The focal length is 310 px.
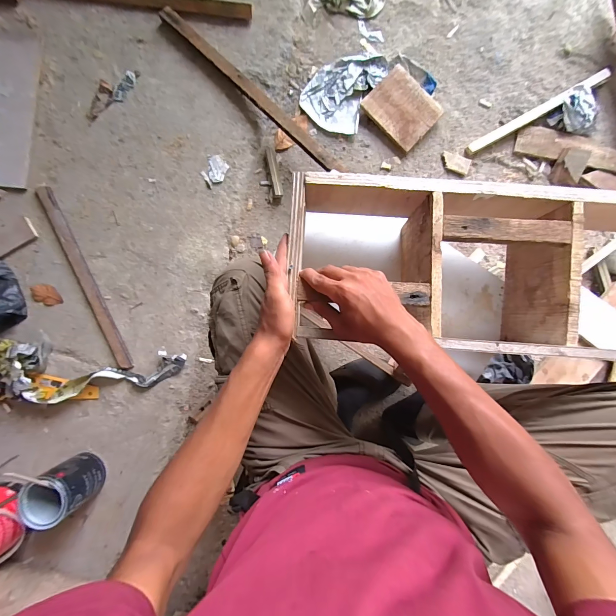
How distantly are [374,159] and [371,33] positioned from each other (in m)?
0.353

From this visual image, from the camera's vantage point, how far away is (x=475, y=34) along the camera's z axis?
32.94 inches

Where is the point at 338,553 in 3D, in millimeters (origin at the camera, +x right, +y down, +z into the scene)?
(23, 184, 230)

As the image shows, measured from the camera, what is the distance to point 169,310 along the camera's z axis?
0.783 metres

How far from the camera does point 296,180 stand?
1.405ft

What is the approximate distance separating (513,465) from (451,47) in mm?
1038

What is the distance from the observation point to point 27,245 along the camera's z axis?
0.797m

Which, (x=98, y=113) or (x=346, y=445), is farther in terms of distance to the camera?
(x=98, y=113)

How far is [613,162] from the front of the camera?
813 mm

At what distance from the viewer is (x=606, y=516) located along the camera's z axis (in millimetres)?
390

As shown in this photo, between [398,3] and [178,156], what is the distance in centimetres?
73.2

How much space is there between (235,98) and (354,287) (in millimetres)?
725

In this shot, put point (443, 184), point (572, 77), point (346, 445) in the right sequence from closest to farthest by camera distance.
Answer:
point (443, 184)
point (346, 445)
point (572, 77)

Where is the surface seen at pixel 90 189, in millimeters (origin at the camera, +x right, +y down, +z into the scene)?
(-567, -308, 799)

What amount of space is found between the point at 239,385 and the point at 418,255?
1.061ft

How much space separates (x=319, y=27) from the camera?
848mm

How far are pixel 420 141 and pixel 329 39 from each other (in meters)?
0.383

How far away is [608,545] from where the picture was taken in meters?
0.270

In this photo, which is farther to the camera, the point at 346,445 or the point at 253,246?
the point at 253,246

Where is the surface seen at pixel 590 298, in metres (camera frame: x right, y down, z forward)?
(0.723, -0.024, 0.785)

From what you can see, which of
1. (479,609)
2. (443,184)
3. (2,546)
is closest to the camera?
(479,609)

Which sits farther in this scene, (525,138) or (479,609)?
(525,138)

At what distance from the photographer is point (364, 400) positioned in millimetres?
752
